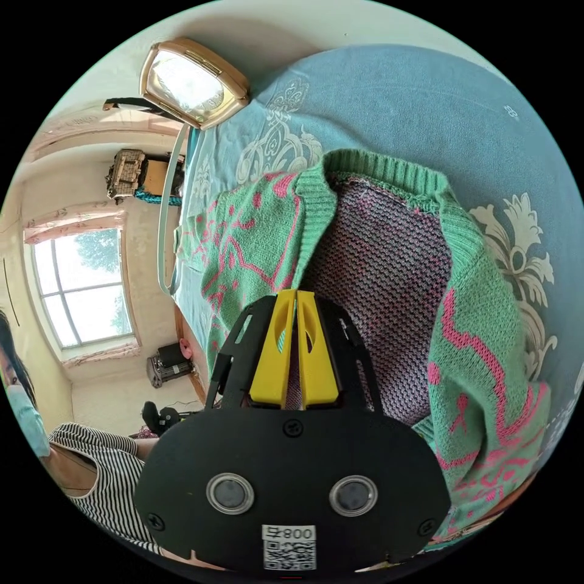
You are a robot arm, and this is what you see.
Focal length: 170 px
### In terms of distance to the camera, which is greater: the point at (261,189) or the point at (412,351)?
point at (261,189)

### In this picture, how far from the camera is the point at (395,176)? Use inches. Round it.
5

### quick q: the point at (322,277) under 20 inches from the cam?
Yes.

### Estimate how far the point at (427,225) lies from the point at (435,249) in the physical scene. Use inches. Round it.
1

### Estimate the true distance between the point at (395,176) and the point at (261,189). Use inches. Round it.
7

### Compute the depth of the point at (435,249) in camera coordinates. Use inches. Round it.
5

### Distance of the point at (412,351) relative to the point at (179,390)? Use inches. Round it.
180

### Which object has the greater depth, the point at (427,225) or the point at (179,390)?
point at (179,390)

